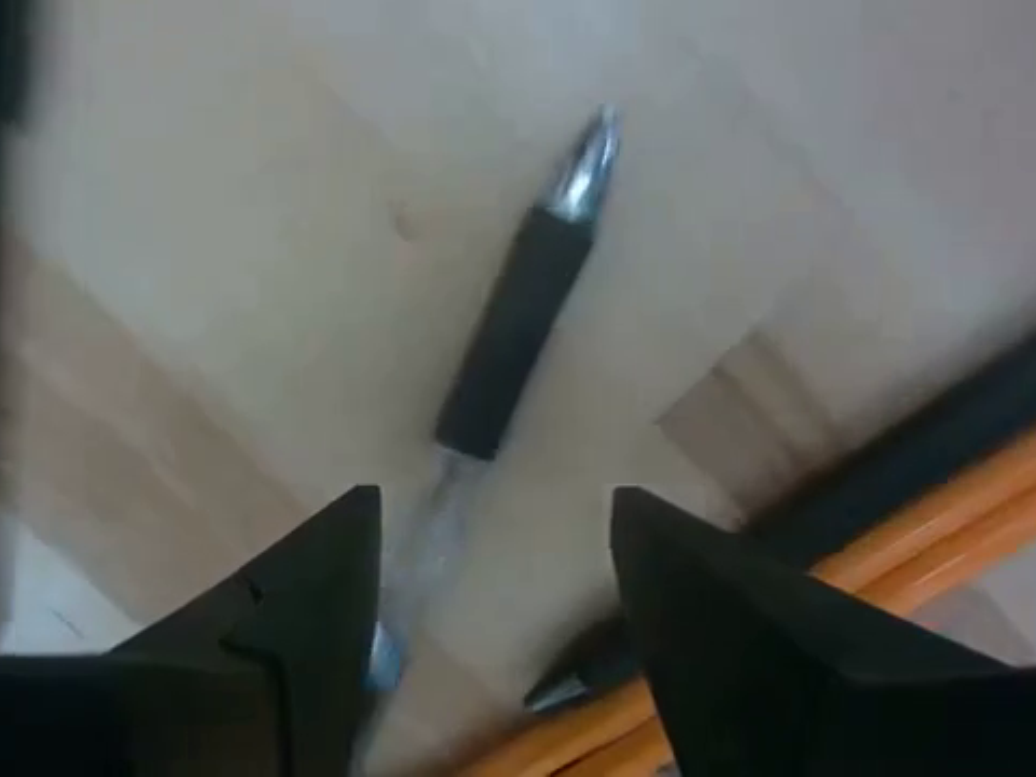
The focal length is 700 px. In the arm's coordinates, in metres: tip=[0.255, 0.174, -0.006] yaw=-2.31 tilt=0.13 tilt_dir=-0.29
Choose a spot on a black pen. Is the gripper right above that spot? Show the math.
Black pen: pixel (508, 355)
Spot straight below the gripper: (497, 492)
Offset right in the image ≈ 0.001 m
Offset up in the image ≈ 0.024 m
Image right, in the arm's axes = (cos(yaw), sin(yaw)) = (cos(-2.31), sin(-2.31)) = (-0.674, -0.739)
Image up, in the arm's axes = (-sin(yaw), cos(yaw)) = (0.739, -0.674)
Move = offset right × image right + offset up × image up = 0.001 × (-0.674, -0.739) + 0.024 × (0.739, -0.674) = (0.017, -0.017) m
Goal = tip + move = (0.255, 0.174) + (0.017, -0.017) = (0.272, 0.157) m
Length of the move = √(0.017² + (-0.017)²) = 0.024 m
Lined up (within 0.02 m)? 0.024 ≥ 0.02, so no
